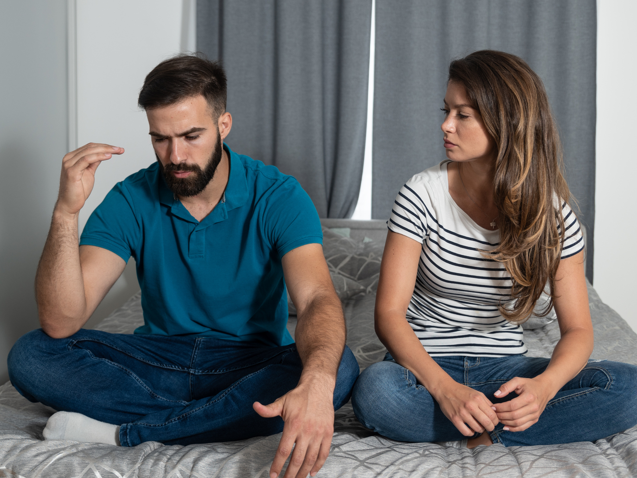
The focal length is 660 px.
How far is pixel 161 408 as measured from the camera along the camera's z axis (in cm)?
129

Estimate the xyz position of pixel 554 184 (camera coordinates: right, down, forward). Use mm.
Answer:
(501, -117, 1383)

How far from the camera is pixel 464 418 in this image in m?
1.12

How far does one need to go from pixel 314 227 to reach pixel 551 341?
0.88 meters

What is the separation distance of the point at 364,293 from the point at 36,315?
1.42 m

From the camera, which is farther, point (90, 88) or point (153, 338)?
point (90, 88)

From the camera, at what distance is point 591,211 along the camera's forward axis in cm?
277

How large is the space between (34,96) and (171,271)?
1.56 metres

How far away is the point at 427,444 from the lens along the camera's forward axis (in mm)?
1203

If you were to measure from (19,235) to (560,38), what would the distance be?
234 cm

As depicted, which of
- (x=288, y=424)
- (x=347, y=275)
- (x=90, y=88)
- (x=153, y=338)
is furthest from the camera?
(x=90, y=88)

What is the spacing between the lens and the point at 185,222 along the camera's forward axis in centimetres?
149

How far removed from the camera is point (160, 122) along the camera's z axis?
55.9 inches

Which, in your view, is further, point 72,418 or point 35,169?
point 35,169

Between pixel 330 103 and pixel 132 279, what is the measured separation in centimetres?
121

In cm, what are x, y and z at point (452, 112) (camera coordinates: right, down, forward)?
(28, -27, 139)

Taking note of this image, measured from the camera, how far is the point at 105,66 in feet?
9.89

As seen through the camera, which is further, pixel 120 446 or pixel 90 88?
pixel 90 88

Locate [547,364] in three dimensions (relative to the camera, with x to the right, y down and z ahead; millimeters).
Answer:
(453, 249, 1290)

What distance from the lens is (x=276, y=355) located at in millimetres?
1395

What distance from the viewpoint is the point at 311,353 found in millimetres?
1148

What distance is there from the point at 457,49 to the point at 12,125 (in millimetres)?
1809

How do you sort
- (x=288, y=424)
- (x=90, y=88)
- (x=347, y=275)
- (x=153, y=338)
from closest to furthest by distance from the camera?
(x=288, y=424), (x=153, y=338), (x=347, y=275), (x=90, y=88)
